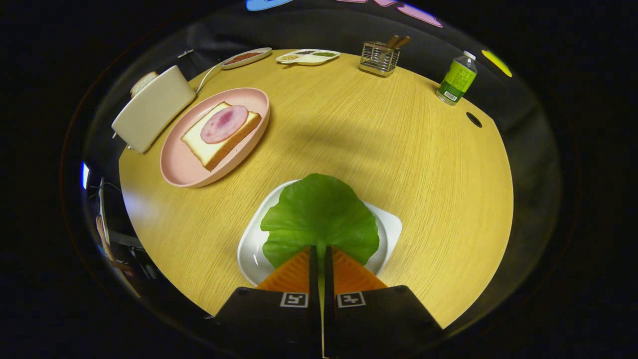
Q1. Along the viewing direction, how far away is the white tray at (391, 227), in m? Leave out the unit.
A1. 0.162

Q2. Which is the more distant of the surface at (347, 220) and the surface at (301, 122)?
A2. surface at (301, 122)

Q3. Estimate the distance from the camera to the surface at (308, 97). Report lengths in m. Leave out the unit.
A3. 0.245

